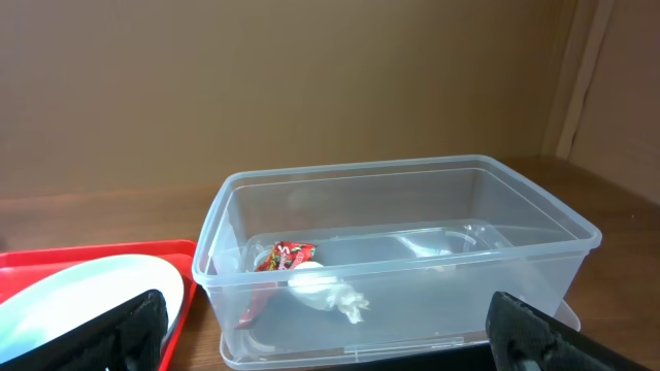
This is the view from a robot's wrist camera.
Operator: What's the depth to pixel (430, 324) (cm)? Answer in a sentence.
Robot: The distance from the camera to pixel (430, 324) comes out to 27.2 centimetres.
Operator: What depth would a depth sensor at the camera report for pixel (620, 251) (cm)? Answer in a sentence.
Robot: Along the camera's viewing axis, pixel (620, 251) is 39.7 centimetres out.
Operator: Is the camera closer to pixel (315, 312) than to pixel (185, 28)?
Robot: yes
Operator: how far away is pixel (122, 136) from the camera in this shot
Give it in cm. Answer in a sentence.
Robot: Along the camera's viewing axis, pixel (122, 136) is 55.9 centimetres out.
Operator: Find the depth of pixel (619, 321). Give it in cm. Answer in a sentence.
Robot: The depth at pixel (619, 321) is 30.7 centimetres.
